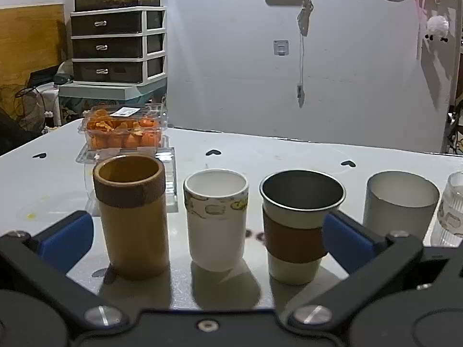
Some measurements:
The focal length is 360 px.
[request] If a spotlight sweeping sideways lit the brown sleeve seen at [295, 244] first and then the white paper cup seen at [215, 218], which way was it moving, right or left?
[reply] left
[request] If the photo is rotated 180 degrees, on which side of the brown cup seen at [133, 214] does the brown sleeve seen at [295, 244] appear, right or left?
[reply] left
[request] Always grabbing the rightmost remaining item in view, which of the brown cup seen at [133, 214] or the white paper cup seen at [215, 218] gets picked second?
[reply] the brown cup
